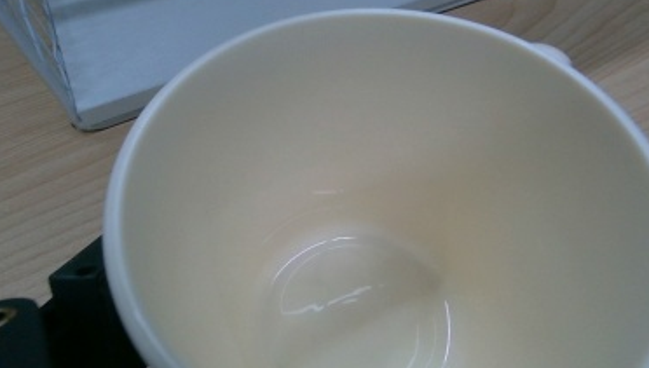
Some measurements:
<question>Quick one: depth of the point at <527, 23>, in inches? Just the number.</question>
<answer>9.5</answer>
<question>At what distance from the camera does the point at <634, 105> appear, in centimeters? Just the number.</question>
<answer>19.8</answer>
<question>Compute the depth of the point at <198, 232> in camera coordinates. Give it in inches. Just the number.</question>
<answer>3.5</answer>
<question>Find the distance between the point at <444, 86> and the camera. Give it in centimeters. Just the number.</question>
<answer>9.6</answer>
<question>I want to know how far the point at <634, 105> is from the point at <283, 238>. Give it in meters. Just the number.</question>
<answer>0.200</answer>
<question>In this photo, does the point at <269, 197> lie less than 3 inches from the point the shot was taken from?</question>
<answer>no</answer>
